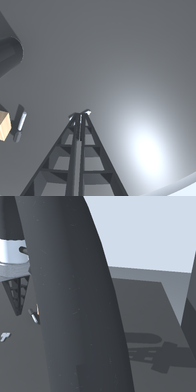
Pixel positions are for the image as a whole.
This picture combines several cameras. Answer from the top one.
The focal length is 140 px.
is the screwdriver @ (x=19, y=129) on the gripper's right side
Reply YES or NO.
NO
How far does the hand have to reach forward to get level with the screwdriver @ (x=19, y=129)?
approximately 7.7 centimetres
